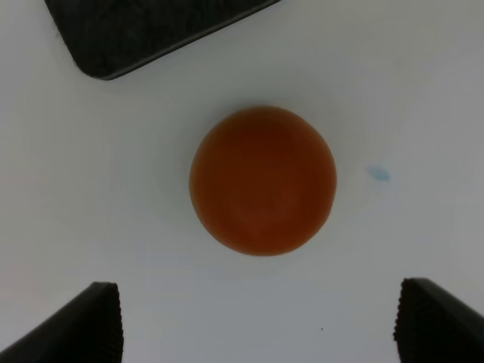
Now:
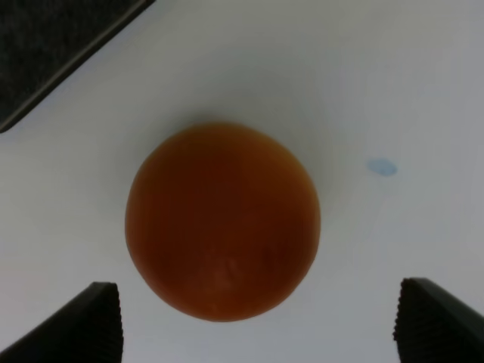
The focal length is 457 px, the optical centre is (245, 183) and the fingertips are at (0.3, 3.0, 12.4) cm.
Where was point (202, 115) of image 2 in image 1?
[255, 102]
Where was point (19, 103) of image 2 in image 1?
[140, 59]
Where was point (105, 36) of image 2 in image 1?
[213, 29]
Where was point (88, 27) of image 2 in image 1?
[207, 19]
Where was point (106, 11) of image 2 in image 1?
[222, 12]
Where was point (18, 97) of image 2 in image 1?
[141, 54]
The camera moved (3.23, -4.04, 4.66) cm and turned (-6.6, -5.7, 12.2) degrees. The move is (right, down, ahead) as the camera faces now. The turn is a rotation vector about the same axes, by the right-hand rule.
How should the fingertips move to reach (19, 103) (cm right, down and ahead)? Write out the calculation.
Same point in image 1: (140, 59)
Lens distortion: small
With the camera's turn undone = (140, 59) rotated by (6.6, 5.7, -12.2) degrees = (154, 25)
Shift in x = 154 − 19 = 135 px
Pixels from centre = 154 − 245 = -91 px
Depth = (focal length × move right − pixels from centre × move ahead) ÷ shift = (457 × 3.23 − (-91) × 4.66) ÷ 135 = (1476.11 − (-424.06)) ÷ 135 = 1900.17 ÷ 135 = 14.1 cm
Right of the camera = (x − centre x) × depth ÷ focal length = (19 − 245) × 14.1 ÷ 457 = -7.0 cm
Down from the camera = (y − centre y) × depth ÷ focal length = (103 − 183) × 14.1 ÷ 457 = -2.5 cm
From the fingertips = (right, down, depth) − fingertips = (-7.0, -2.5, 14.1) − (0.3, 3.0, 12.4) = (-7.3, -5.5, 1.7) cm
Would closing now pinch that exact spot? no
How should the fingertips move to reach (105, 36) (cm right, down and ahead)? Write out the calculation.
Same point in image 1: (213, 29)
Lens distortion: small
With the camera's turn undone = (213, 29) rotated by (6.6, 5.7, -12.2) degrees = (219, -25)
Shift in x = 219 − 105 = 114 px
Pixels from centre = 219 − 245 = -26 px
Depth = (focal length × move right − pixels from centre × move ahead) ÷ shift = (457 × 3.23 − (-26) × 4.66) ÷ 114 = (1476.11 − (-121.16)) ÷ 114 = 1597.27 ÷ 114 = 14.0 cm
Right of the camera = (x − centre x) × depth ÷ focal length = (105 − 245) × 14.0 ÷ 457 = -4.3 cm
Down from the camera = (y − centre y) × depth ÷ focal length = (36 − 183) × 14.0 ÷ 457 = -4.5 cm
From the fingertips = (right, down, depth) − fingertips = (-4.3, -4.5, 14.0) − (0.3, 3.0, 12.4) = (-4.6, -7.5, 1.6) cm
Would closing now pinch that exact spot? no
